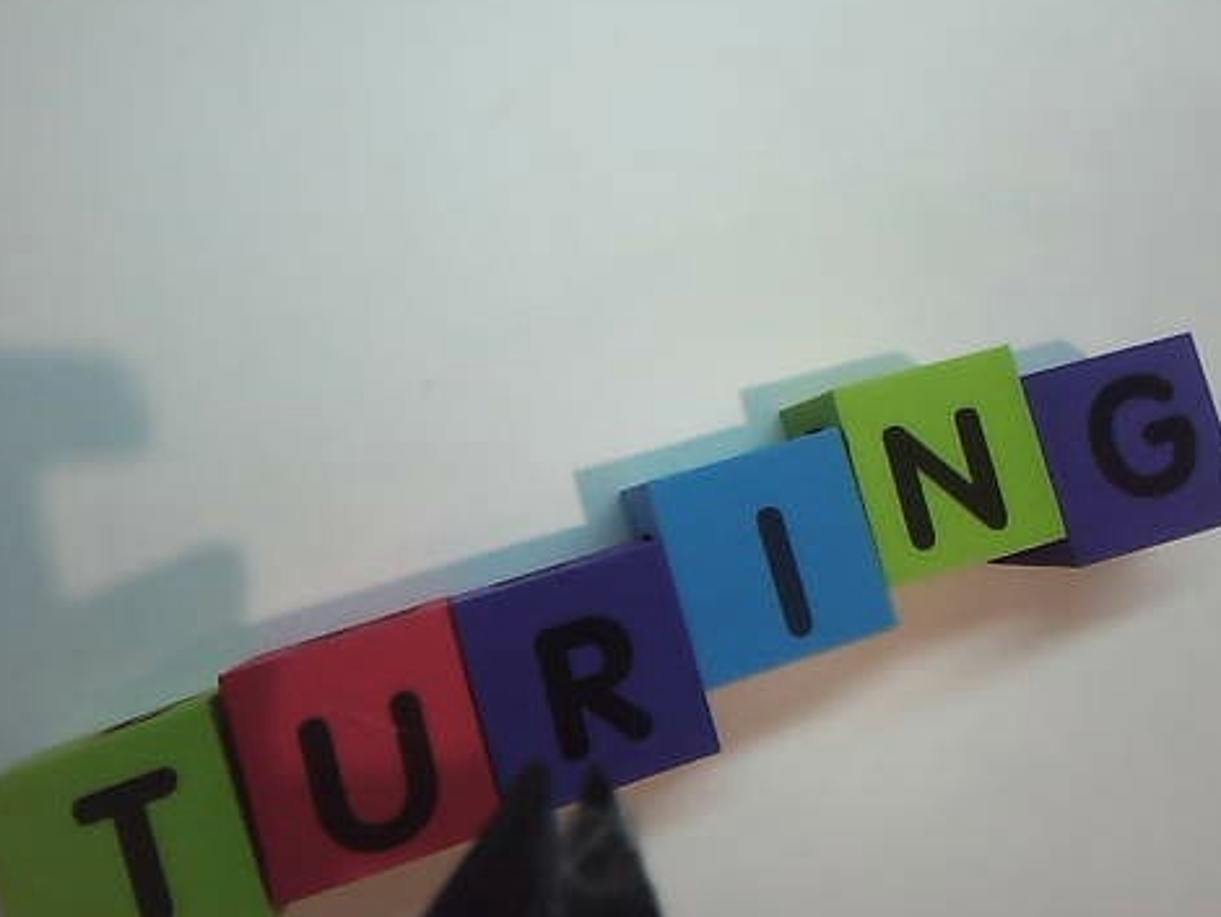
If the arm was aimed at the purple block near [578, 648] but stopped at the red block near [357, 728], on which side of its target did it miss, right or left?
left
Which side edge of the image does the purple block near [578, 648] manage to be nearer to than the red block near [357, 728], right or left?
right
